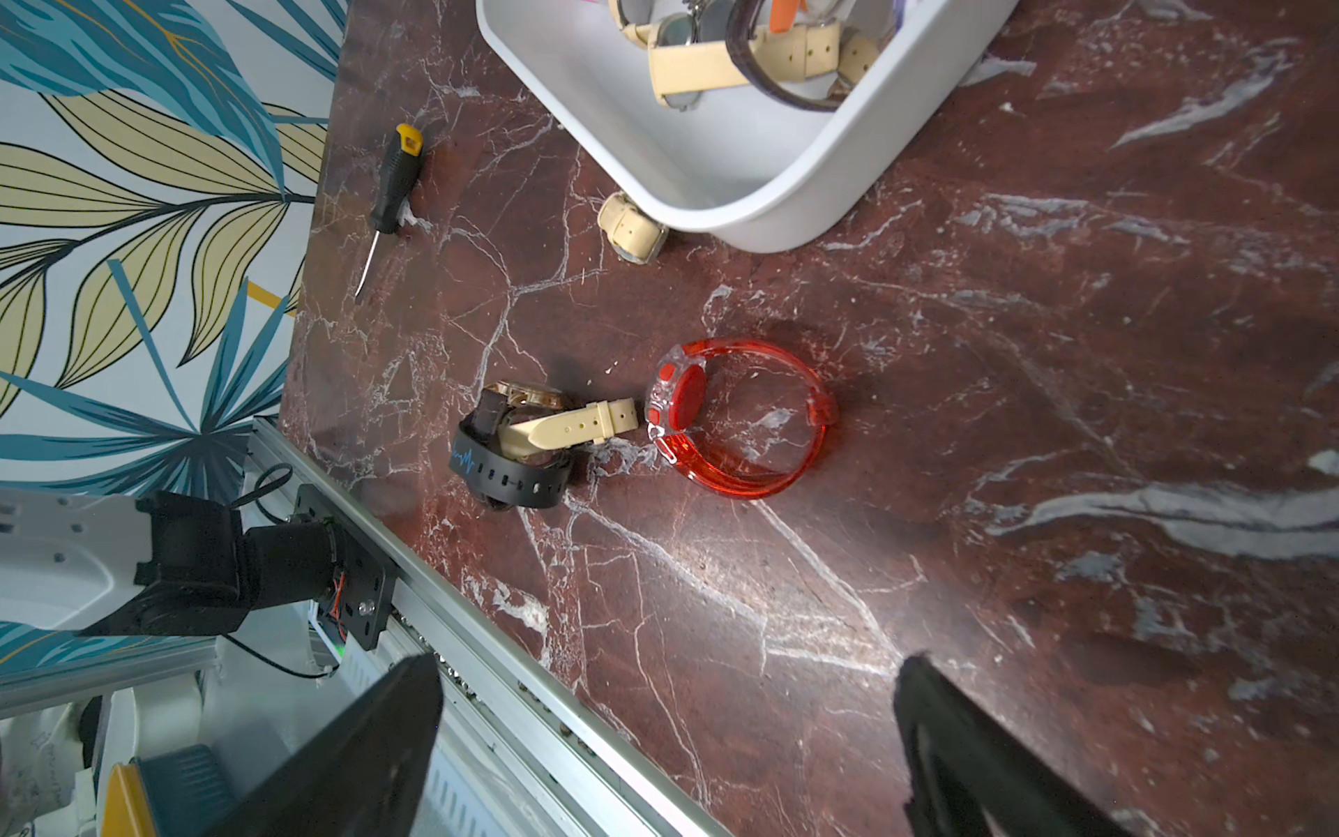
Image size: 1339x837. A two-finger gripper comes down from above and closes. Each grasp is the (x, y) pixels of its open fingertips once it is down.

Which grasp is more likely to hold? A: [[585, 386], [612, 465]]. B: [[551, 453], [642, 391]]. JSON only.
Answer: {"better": "A", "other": "blocked"}

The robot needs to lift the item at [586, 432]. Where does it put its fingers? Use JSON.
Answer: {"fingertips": [[585, 391], [609, 462]]}

